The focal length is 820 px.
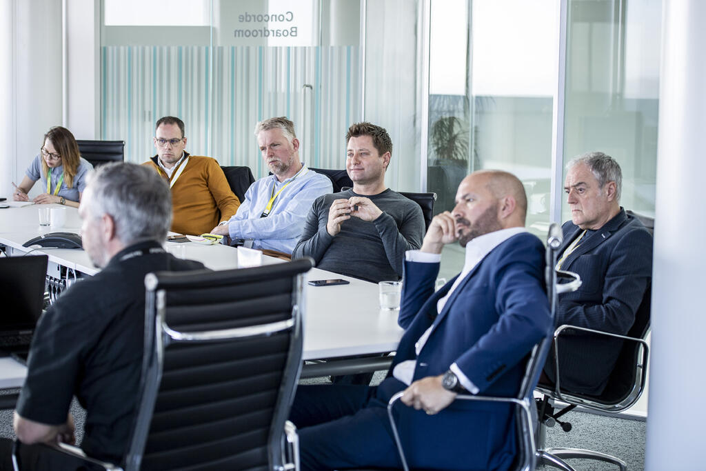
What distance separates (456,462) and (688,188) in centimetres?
105

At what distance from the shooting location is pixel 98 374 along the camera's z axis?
165 centimetres

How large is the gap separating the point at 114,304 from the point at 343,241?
2391mm

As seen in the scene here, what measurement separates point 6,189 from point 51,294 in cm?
392

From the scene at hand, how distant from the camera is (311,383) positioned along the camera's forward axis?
434 cm

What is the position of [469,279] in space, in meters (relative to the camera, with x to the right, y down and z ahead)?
(0.32, 0.12, 2.23)

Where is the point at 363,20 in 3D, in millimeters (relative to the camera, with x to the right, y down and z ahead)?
(82, -1649, 6246)

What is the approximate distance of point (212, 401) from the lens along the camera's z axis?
64.8 inches

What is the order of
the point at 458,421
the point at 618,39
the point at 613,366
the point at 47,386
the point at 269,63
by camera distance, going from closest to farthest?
the point at 47,386 → the point at 458,421 → the point at 613,366 → the point at 618,39 → the point at 269,63

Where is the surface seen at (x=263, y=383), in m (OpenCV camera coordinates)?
(-0.19, 0.31, 1.71)

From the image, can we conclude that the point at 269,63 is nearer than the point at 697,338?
No

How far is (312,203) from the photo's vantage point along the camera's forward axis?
429cm

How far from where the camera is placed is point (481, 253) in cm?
228

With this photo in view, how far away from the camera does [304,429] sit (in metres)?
2.21

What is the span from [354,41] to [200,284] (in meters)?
5.10

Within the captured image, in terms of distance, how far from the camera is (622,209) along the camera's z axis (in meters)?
3.21

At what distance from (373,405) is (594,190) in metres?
1.43

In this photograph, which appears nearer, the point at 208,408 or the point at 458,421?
the point at 208,408

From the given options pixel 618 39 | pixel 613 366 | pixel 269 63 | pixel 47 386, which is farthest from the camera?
pixel 269 63

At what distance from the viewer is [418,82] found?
5723 mm

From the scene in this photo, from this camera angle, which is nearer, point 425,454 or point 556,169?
point 425,454

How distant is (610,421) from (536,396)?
0.85 metres

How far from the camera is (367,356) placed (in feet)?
9.32
